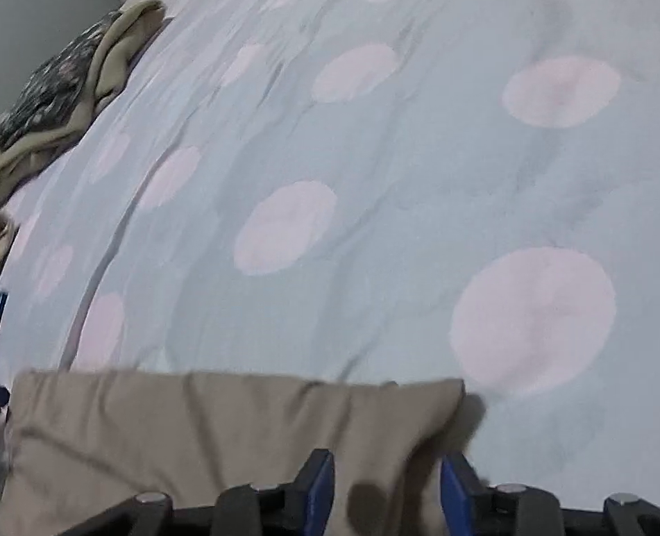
Q1. What's the range from the camera to the surface at <64, 162>?
(1) 456 millimetres (2) 671 millimetres
A1. (2)

Q2. Along the viewing direction, how far away is the surface at <436, 24>?
(1) 219 millimetres (2) 1067 millimetres (3) 630 millimetres (4) 372 millimetres
A2. (4)

Q3. Work out how far the surface at <251, 39> is from the surface at <441, 186>.
(1) 101 millimetres (2) 367 millimetres (3) 53 millimetres (4) 192 millimetres
A3. (2)

Q4. How far are the surface at <64, 162> and the surface at <162, 77> from each other?
(1) 138 millimetres (2) 194 millimetres
A4. (2)

